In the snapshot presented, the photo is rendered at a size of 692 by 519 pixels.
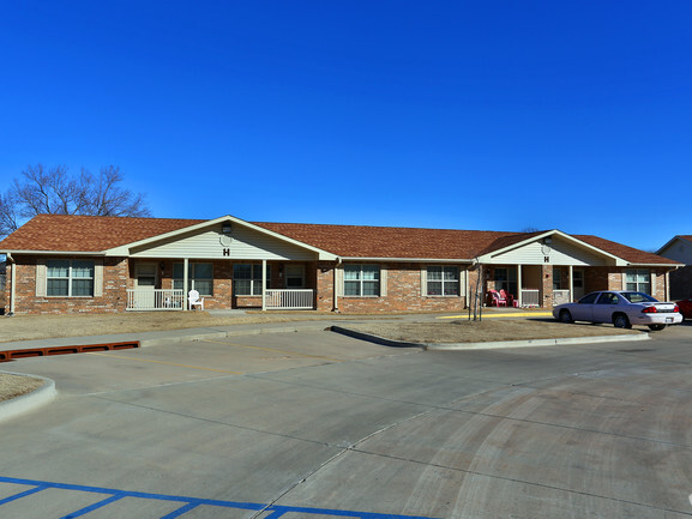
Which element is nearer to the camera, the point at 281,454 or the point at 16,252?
the point at 281,454

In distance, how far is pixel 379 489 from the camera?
4579mm

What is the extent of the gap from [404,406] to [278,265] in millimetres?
19433

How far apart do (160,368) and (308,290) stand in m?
14.9

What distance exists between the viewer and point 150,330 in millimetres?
17006

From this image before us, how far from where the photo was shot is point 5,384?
26.2 feet

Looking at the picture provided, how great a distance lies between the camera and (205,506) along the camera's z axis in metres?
4.18

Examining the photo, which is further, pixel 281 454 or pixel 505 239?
pixel 505 239

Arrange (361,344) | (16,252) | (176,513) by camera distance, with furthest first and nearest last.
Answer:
(16,252) → (361,344) → (176,513)

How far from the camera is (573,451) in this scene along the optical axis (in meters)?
5.69

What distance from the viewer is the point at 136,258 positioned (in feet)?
78.3

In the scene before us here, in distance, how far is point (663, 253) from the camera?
42758mm

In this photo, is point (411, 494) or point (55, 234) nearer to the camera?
point (411, 494)

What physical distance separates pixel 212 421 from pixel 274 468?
189cm

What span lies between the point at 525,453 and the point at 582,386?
4318 mm

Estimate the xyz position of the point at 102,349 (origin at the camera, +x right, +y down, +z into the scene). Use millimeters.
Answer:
(-6035, 2230, 13460)

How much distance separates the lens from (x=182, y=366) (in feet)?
35.8

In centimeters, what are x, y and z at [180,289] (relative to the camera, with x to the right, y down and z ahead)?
(-741, 134, 2438)

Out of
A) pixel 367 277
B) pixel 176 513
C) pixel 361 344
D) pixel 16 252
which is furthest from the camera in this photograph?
pixel 367 277

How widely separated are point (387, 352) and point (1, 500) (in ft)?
32.5

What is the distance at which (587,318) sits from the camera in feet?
69.3

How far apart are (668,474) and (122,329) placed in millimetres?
15585

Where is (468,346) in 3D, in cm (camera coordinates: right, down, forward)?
(318, 228, 1440)
